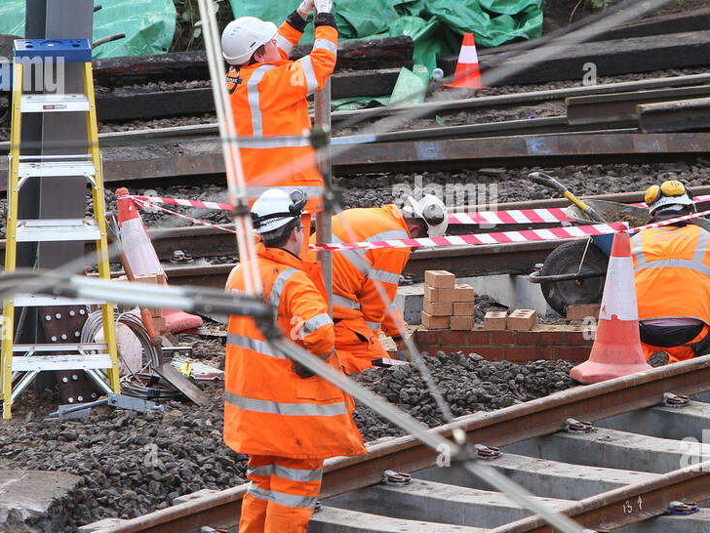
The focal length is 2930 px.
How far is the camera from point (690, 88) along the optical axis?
27188 mm

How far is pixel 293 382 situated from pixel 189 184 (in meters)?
13.0

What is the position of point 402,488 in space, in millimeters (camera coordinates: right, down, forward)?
(212, 996, 13155)

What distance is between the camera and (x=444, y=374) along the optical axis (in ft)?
52.0

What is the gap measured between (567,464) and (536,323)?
125 inches

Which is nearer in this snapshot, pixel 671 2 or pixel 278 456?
pixel 278 456

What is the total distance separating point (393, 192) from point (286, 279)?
12093mm

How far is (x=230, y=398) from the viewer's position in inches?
451

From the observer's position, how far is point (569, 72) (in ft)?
95.8

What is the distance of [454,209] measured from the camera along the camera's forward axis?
20939 mm

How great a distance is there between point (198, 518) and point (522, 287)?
680 cm

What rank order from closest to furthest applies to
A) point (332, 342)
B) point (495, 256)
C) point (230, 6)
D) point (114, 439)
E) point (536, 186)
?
point (332, 342)
point (114, 439)
point (495, 256)
point (536, 186)
point (230, 6)

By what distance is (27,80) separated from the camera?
626 inches

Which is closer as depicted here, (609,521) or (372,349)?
(609,521)

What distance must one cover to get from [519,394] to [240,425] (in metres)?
4.41

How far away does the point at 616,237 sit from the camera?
51.7 feet

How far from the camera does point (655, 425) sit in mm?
14599

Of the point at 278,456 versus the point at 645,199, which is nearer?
the point at 278,456

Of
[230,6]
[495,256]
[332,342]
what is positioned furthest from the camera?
[230,6]

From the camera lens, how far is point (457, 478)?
1362 centimetres

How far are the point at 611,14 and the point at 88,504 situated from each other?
70.6 ft

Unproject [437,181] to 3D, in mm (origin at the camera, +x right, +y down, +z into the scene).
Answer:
(673, -697, 23909)

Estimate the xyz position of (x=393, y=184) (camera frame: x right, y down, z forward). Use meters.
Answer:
(0.31, -0.67, 23.86)
